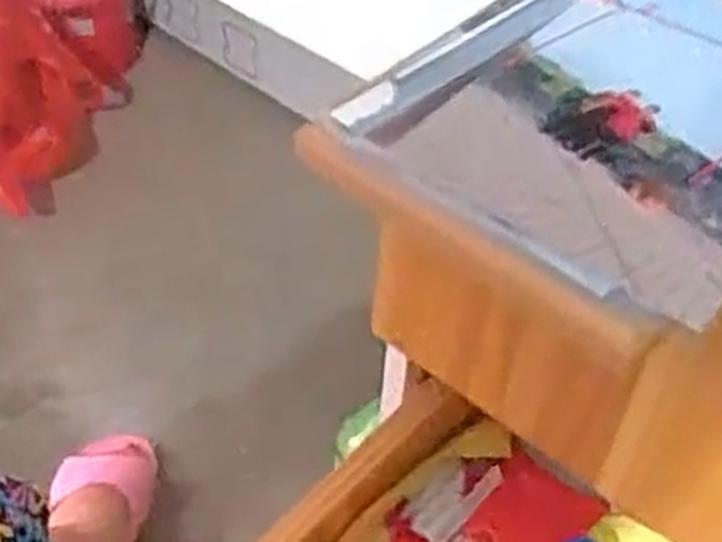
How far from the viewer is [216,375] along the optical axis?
1266mm

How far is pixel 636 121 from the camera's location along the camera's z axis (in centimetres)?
41.0

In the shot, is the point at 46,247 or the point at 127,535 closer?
the point at 127,535

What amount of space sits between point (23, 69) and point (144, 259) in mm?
296

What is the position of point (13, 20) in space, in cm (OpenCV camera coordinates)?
(-45.1, -32.5, 138.8)

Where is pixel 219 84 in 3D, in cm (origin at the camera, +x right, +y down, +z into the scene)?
(-22.1, -29.2, 167.0)

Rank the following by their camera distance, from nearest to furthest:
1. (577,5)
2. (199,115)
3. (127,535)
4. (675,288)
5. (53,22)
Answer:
(675,288), (577,5), (127,535), (53,22), (199,115)

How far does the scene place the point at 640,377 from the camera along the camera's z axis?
0.454 meters

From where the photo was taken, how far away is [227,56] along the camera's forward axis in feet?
5.438

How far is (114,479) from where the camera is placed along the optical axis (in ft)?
3.645

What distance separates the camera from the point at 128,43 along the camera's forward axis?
1655mm

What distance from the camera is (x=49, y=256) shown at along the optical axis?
1.467 meters

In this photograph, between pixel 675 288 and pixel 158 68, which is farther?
pixel 158 68

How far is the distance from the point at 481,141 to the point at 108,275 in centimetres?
111.1

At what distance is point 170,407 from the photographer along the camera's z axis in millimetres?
1233

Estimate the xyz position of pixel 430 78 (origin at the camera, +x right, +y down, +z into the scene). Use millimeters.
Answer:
(28, -77, 426)

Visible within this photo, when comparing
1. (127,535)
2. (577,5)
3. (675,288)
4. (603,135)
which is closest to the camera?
(675,288)

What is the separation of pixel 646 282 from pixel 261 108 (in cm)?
134.0

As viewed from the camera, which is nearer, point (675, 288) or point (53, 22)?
point (675, 288)

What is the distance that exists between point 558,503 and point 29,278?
975mm

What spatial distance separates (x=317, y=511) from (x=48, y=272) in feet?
3.220

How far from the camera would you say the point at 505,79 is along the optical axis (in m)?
0.426

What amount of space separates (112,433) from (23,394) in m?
0.118
